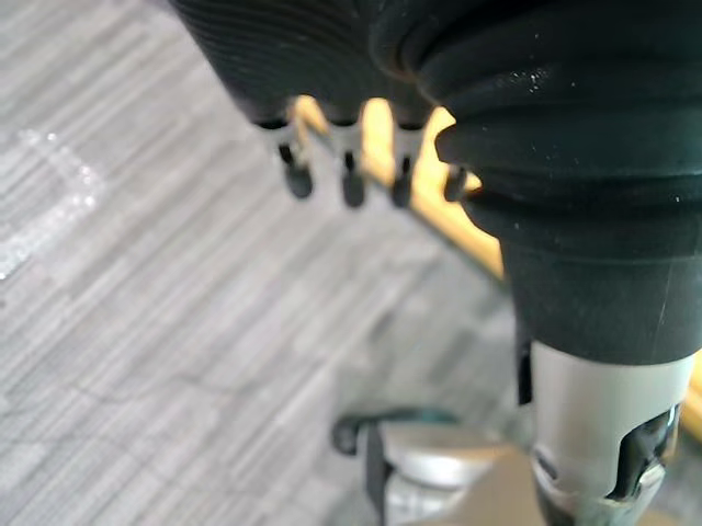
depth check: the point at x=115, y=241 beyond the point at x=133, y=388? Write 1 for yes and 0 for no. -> 1
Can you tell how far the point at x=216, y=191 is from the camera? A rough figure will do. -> Approximately 63 cm.
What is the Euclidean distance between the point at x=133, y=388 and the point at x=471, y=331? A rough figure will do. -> Approximately 54 cm.
